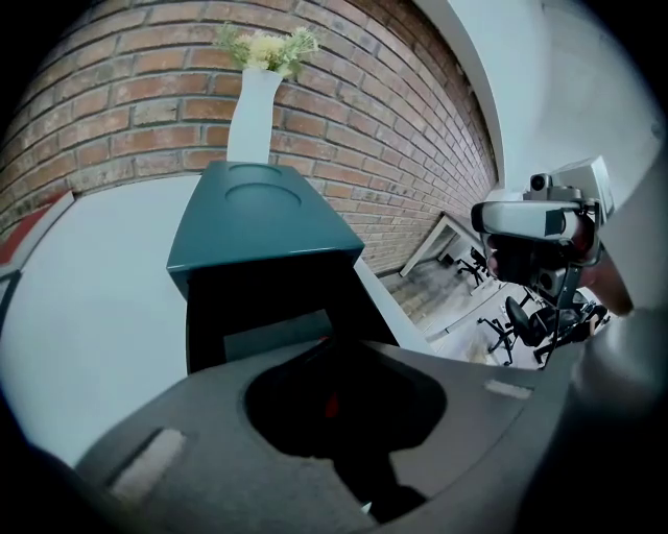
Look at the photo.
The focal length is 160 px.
Q: which is deeper the point at x=243, y=260 or the point at x=396, y=280
A: point at x=396, y=280
Q: Has the point at x=410, y=158 got more than 1000 millimetres of space between it and the camera? Answer yes or no.
A: no
Q: distance from camera to the point at x=351, y=211? I need it in mm.
A: 662
Q: Now find how far the point at x=410, y=158 is from the point at x=396, y=280. I need it in mm.
A: 1213
Q: Find the distance between the point at x=458, y=291 and the camera. I need it in mm.
A: 1875
Q: Find the distance between the point at x=468, y=205 and the camera. I need it in mm.
A: 1392
Q: How far is it from the point at x=351, y=211 over to the point at x=458, y=291? I need it in mm.
A: 2144
